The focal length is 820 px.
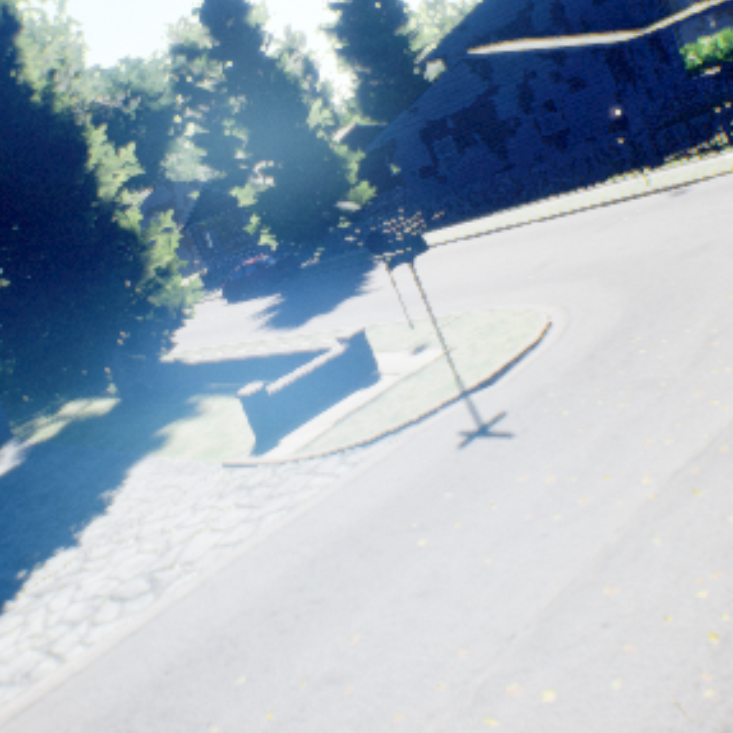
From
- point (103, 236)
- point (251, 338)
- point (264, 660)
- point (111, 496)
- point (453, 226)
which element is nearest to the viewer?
point (264, 660)

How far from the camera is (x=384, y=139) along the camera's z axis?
129ft

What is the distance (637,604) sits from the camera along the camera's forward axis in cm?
699

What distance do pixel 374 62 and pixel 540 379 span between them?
2238 inches

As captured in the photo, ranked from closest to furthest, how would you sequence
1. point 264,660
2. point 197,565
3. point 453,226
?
point 264,660
point 197,565
point 453,226

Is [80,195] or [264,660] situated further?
[80,195]

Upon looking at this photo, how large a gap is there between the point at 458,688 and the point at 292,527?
14.1ft

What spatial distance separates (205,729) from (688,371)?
23.3ft

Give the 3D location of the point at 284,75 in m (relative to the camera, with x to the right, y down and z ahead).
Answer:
(-4.08, -14.48, 38.54)

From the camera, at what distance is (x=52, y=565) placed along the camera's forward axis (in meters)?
12.9

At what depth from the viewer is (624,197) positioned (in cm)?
2436

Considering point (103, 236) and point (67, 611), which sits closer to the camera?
point (67, 611)

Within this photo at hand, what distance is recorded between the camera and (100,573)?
11659 millimetres

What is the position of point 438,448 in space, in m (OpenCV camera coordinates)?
(0.90, 1.01, 11.52)

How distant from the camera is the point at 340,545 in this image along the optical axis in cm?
980

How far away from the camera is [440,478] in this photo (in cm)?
1055

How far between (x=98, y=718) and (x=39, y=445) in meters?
16.4

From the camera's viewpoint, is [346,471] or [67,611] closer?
[67,611]

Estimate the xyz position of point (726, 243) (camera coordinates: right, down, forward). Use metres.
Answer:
(6.51, -2.38, 15.75)

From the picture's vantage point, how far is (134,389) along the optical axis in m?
23.8

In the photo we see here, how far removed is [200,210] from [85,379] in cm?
4042

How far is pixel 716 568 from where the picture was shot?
7.06 m

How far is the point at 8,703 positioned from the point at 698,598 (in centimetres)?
700
